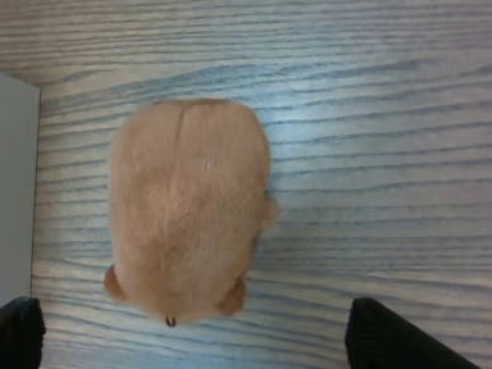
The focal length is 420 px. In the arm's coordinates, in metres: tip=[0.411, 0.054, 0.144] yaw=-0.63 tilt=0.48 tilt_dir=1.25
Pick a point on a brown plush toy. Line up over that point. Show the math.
Brown plush toy: at (190, 205)
Where the gripper would land: (217, 260)
Gap right in the image ≈ -0.009 m
Gap up in the image ≈ 0.023 m
Image right, in the arm's axes = (cos(yaw), sin(yaw)) = (cos(-0.63), sin(-0.63)) = (0.808, -0.589)
Image up, in the arm's axes = (-sin(yaw), cos(yaw)) = (0.589, 0.808)
Move = gap right * image right + gap up * image up = -0.009 * (0.808, -0.589) + 0.023 * (0.589, 0.808) = (0.006, 0.024) m
Goal = tip + move = (0.411, 0.054) + (0.006, 0.024) = (0.417, 0.078) m
Distance to move = sqrt(0.006^2 + 0.024^2) = 0.025 m
Lined up before the move (within 0.02 m)? 0.025 >= 0.02, so no
